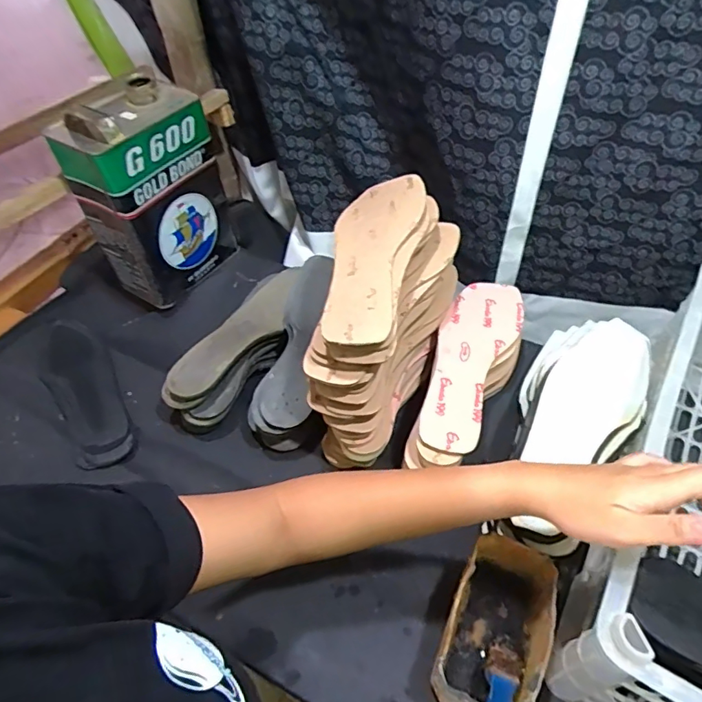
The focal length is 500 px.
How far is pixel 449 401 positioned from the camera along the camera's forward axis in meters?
0.515

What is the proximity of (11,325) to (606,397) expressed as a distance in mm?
753

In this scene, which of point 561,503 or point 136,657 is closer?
point 136,657

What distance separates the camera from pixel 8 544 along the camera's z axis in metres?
0.215

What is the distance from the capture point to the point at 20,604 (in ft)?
0.667

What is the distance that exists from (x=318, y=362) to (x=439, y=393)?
0.479ft

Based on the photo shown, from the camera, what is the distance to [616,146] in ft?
1.980

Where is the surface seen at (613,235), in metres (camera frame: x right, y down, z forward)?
(0.358, -0.157, 0.679)

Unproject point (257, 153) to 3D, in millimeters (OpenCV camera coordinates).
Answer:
(-168, -355, 895)

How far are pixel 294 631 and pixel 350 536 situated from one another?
0.138 metres

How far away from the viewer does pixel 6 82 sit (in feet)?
2.896

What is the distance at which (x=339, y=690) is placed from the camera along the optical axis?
409 millimetres

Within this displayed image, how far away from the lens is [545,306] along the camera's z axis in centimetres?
77.6

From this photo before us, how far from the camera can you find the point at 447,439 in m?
0.491

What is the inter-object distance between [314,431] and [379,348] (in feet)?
0.558

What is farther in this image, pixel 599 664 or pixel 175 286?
pixel 175 286

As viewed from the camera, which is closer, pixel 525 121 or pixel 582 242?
pixel 525 121

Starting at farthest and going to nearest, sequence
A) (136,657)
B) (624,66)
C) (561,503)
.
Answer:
(624,66)
(561,503)
(136,657)

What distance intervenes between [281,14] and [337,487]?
0.614 meters

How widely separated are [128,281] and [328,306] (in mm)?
381

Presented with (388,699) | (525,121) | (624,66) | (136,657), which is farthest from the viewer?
(525,121)

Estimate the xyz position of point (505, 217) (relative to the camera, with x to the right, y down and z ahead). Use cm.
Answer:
(21.4, -18.5, 69.1)

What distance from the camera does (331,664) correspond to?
1.379 ft
